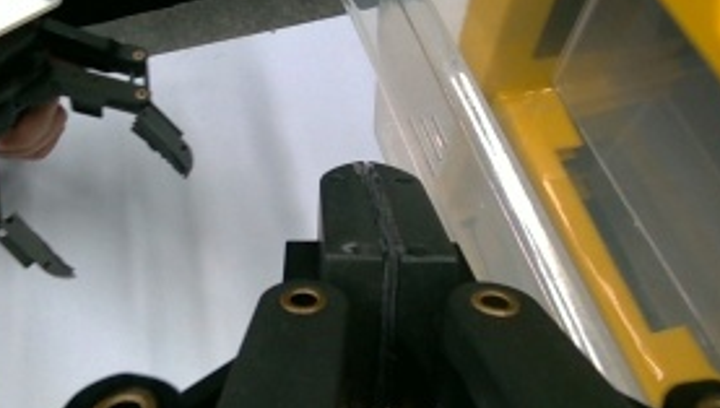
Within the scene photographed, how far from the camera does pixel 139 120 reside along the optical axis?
0.942 ft

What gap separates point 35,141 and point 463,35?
25.7cm

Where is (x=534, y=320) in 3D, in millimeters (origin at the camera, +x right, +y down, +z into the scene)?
(21, 14, 72)

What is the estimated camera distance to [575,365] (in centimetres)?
6.5

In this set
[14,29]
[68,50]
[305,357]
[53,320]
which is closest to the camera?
[305,357]

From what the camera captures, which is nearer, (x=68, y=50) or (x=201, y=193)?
(x=68, y=50)

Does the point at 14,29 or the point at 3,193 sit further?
the point at 3,193

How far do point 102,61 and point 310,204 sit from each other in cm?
18.6

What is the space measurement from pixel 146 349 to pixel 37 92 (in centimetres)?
18.2

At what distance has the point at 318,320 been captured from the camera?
0.069 meters

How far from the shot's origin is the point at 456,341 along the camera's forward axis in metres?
0.073

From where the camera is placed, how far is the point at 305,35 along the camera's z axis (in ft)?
1.611

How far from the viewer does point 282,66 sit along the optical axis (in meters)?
0.474

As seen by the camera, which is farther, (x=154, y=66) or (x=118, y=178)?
(x=154, y=66)

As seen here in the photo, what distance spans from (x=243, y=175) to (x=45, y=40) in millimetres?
186

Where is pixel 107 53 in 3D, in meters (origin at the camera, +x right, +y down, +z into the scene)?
(-0.130, -0.078, 0.277)

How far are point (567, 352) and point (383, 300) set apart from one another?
0.026 m

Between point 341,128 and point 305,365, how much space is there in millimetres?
396

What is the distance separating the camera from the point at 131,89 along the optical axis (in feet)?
0.930

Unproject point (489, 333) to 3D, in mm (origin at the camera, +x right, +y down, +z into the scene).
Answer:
(15, 15, 70)

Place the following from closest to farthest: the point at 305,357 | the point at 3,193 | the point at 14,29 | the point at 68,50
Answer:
the point at 305,357
the point at 14,29
the point at 68,50
the point at 3,193

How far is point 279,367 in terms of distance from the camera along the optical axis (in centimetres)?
6.2

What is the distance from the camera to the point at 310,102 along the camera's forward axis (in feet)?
1.509
